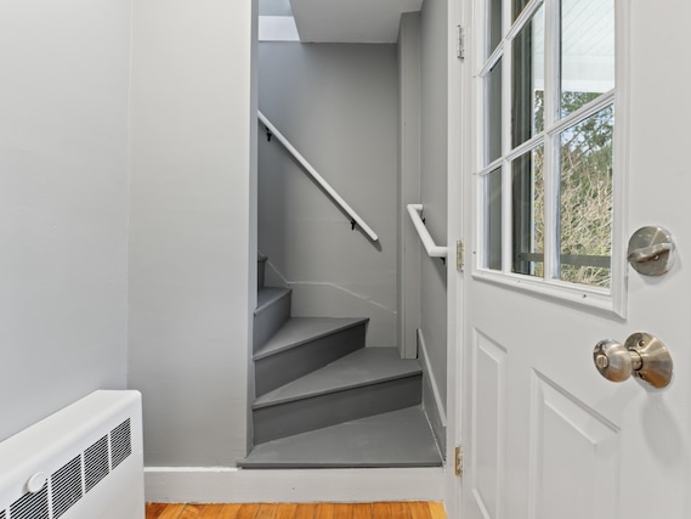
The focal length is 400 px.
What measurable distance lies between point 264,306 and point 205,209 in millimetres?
545

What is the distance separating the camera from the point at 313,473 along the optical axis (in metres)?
1.53

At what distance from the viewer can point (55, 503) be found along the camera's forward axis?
2.94 feet

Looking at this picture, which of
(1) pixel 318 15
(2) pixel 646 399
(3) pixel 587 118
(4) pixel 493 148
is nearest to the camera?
(2) pixel 646 399

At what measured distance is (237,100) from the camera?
5.10 ft

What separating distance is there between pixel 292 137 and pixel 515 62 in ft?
5.99

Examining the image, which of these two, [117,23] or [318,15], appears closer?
[117,23]

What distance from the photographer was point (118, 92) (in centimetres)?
147

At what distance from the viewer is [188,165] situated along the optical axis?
1566 mm

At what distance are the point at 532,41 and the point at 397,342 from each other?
6.07ft

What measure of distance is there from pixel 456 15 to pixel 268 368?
5.07 feet

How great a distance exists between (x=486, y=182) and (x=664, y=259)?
752 millimetres

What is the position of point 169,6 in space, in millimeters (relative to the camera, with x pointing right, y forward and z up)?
(-670, 1541, 963)

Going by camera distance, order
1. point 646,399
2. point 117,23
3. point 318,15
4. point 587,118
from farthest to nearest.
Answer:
point 318,15 → point 117,23 → point 587,118 → point 646,399

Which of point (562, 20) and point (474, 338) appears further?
point (474, 338)

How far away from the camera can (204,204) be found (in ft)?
5.15

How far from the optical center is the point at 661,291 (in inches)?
17.8

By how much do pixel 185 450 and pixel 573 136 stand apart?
167cm

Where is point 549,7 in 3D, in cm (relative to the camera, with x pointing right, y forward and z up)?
(40, 77, 49)

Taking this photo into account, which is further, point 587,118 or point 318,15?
point 318,15

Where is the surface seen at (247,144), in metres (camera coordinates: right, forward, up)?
(-0.38, 1.56, 0.45)

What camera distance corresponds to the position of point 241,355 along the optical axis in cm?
157

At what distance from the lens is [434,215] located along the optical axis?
178 centimetres
